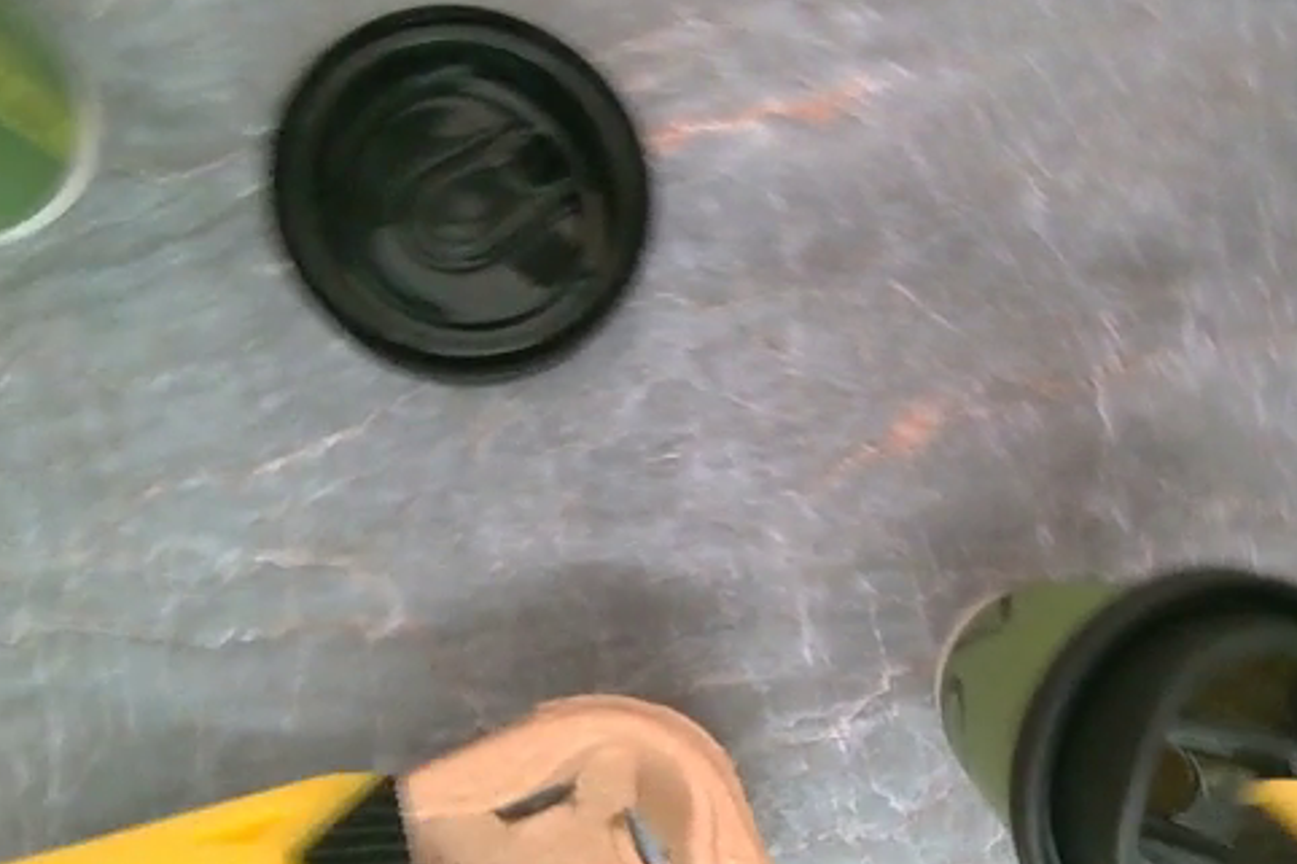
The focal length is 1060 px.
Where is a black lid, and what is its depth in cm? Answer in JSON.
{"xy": [461, 178], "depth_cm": 26.8}
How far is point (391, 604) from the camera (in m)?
0.291
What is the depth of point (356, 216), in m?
0.260
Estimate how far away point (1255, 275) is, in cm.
33.8
